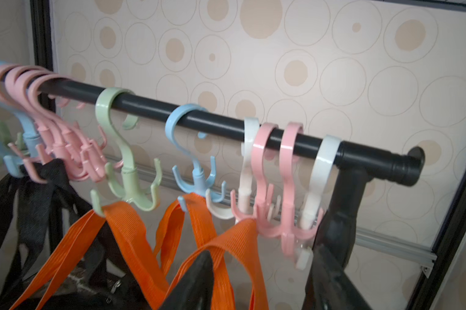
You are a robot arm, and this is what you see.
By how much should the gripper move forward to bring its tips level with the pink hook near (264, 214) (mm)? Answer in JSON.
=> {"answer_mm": 81}
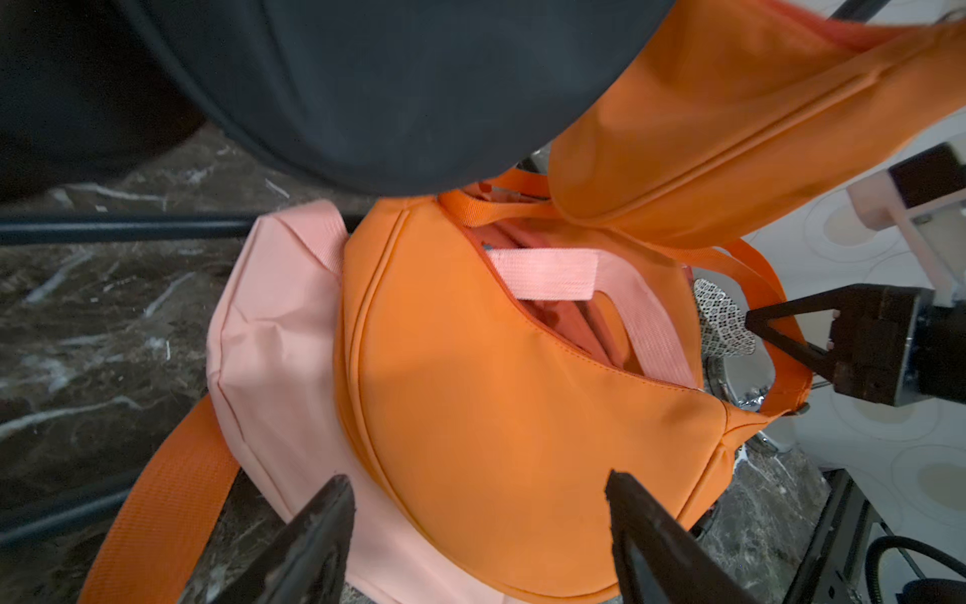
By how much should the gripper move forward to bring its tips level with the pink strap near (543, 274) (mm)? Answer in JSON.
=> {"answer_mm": 201}
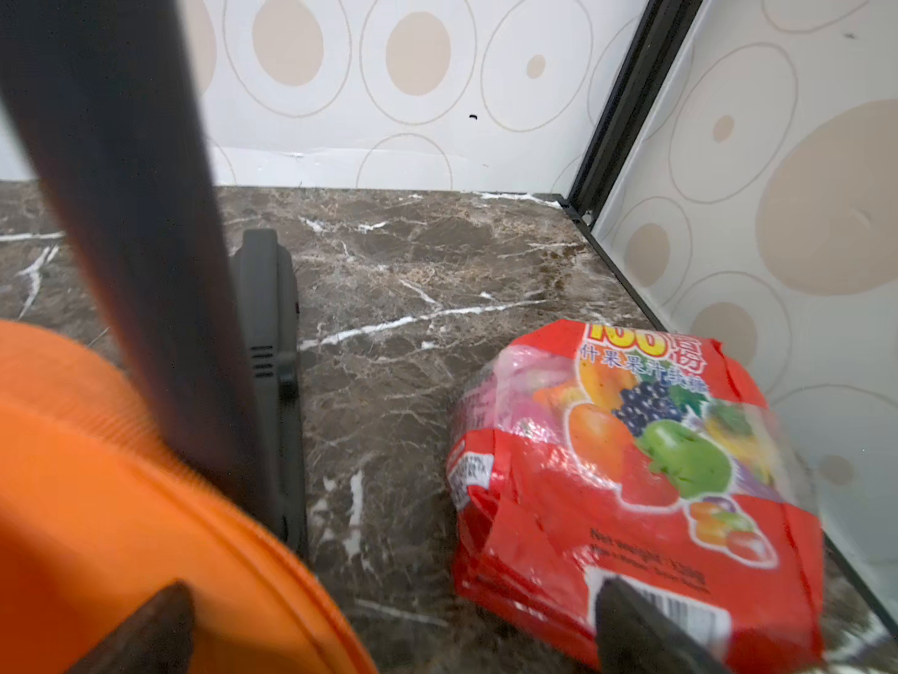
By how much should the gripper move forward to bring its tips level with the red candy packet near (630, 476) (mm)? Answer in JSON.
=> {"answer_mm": 73}
